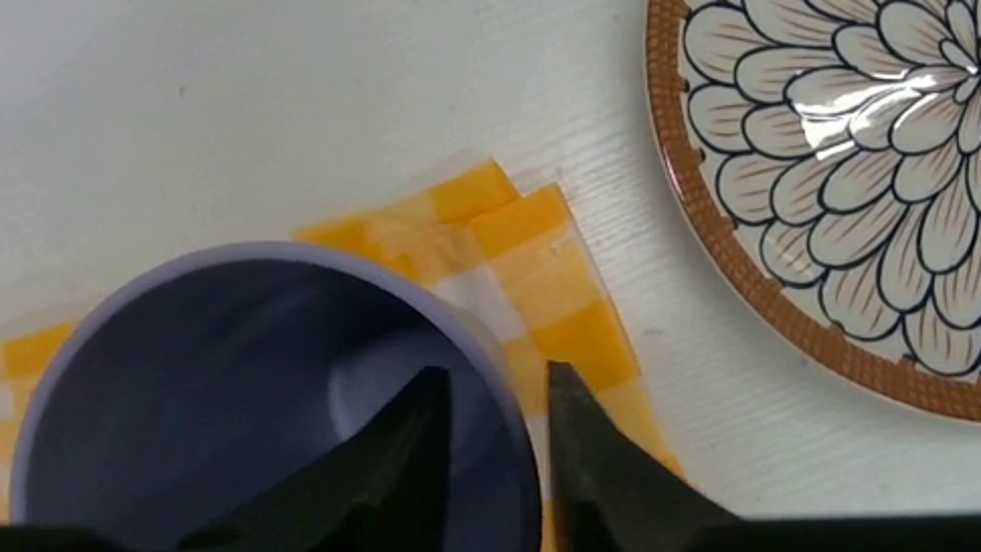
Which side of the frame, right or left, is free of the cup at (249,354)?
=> right
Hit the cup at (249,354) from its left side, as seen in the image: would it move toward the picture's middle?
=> yes
